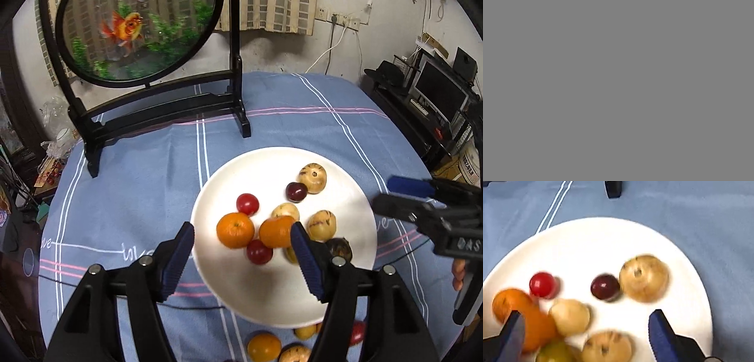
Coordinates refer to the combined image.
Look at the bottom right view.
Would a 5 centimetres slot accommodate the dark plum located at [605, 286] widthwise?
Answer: Yep.
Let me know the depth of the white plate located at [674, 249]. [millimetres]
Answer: 228 millimetres.
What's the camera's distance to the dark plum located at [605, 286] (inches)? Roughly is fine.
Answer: 9 inches.
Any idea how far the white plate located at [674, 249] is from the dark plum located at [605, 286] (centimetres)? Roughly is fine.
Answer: 7 centimetres.
